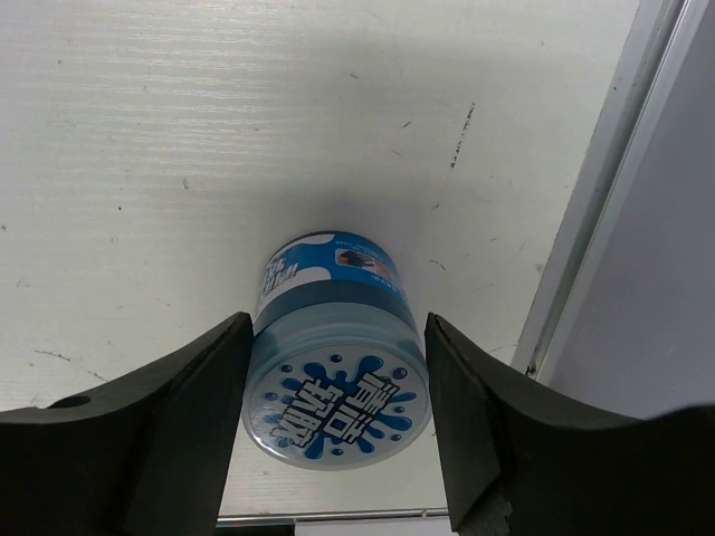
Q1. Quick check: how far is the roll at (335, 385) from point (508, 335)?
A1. 12.3 cm

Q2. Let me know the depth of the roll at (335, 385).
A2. 13.8 cm

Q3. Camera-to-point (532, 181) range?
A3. 18.0 cm

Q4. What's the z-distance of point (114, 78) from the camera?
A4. 14.7 cm

